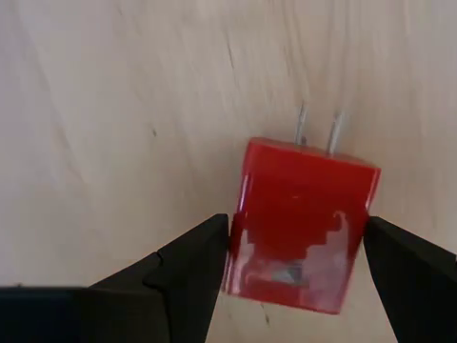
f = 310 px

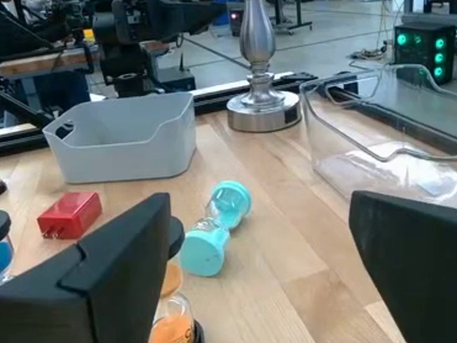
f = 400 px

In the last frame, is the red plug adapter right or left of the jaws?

left

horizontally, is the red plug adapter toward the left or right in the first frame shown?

right

